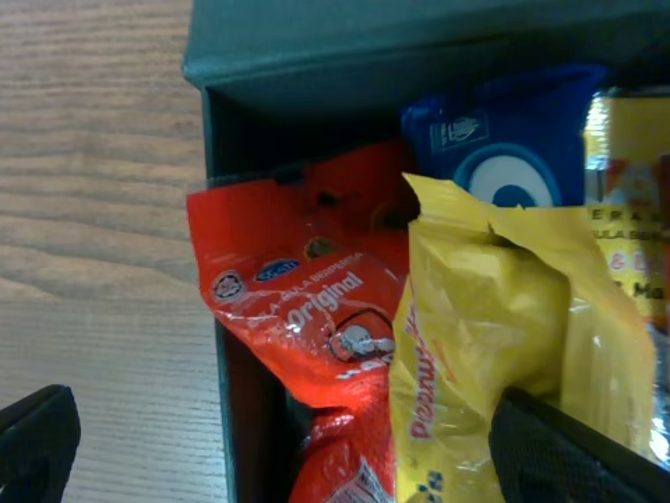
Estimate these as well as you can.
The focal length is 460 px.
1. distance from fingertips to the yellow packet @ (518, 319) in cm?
approximately 5.1cm
